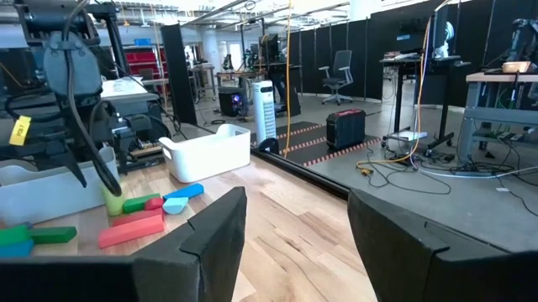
Say whether the red block seen at (x=148, y=226) is less than 23 centimeters from the pincer tips. Write 1 for yes and 0 for no.
Answer:
0
